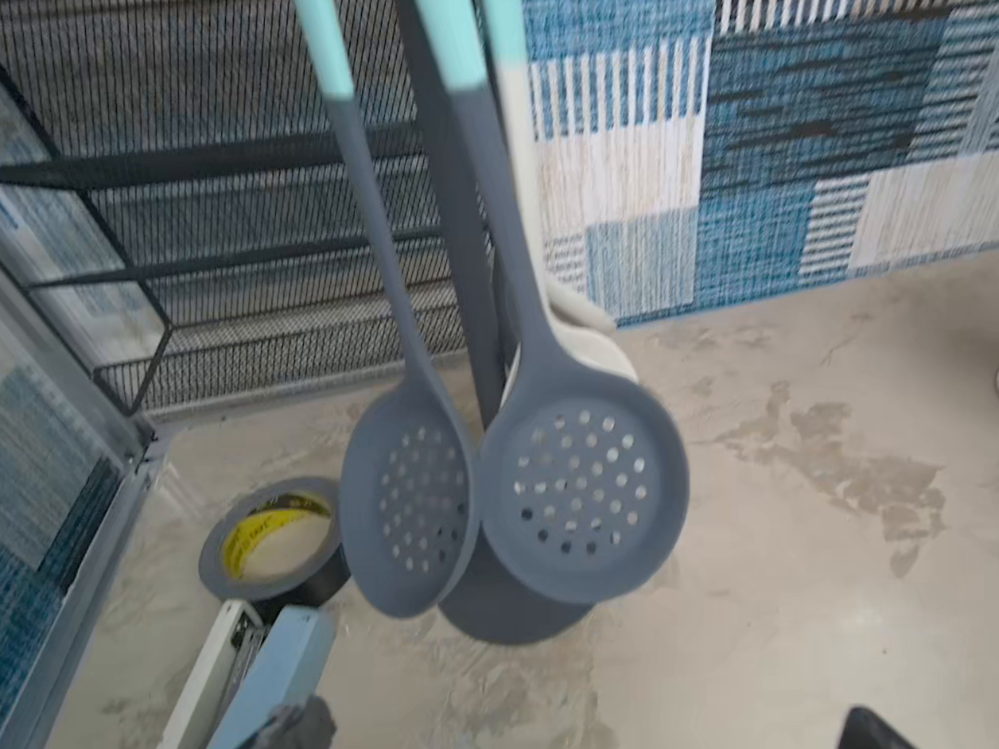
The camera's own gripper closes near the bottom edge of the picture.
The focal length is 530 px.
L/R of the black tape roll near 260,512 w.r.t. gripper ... Left
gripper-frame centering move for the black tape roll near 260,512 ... Left: 9.9 inches, then down: 6.3 inches
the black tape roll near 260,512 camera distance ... 16.8 inches
